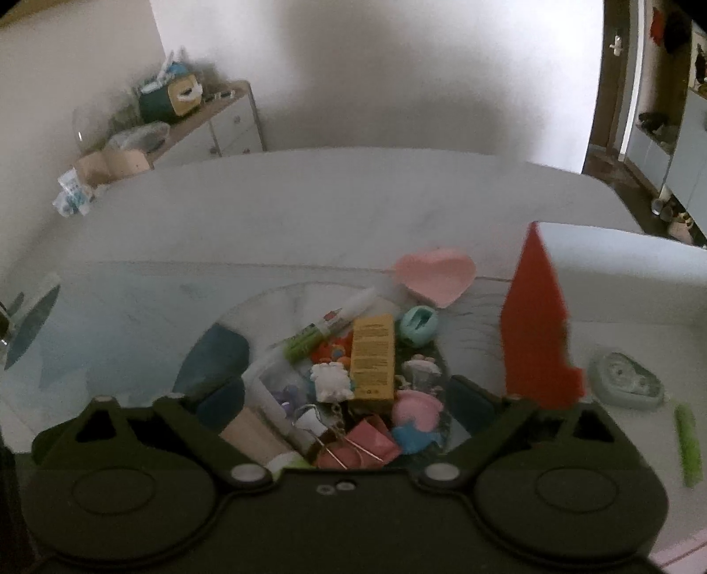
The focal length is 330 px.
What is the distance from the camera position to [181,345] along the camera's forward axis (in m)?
0.283

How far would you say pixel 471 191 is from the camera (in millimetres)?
376

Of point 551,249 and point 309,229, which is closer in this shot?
point 551,249

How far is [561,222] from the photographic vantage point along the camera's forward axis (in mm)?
326

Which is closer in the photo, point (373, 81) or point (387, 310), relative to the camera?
point (387, 310)

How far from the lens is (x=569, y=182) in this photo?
378 millimetres

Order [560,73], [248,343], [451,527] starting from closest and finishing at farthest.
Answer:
[451,527] → [248,343] → [560,73]

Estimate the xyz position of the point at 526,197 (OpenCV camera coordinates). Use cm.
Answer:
(23.4, -13.4, 36.1)

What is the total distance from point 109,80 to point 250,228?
0.877 meters

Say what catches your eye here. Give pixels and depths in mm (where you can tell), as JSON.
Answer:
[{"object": "green stick", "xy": [687, 447]}, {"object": "red box", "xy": [537, 335], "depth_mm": 164}, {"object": "pink heart dish", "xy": [438, 275], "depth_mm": 274}, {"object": "pink binder clip", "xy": [367, 443], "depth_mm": 182}, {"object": "yellow box", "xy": [372, 356], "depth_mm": 217}, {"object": "correction tape", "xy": [627, 379]}]

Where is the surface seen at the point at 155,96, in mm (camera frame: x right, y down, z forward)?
(-543, -587, 686)

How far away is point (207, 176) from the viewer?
499mm

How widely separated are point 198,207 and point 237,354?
0.280 m

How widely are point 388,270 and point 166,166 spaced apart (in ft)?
2.130

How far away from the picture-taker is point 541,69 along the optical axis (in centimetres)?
68.1

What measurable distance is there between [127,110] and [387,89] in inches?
31.78

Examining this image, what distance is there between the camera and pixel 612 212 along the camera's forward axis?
330 mm

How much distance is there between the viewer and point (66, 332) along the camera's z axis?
312mm
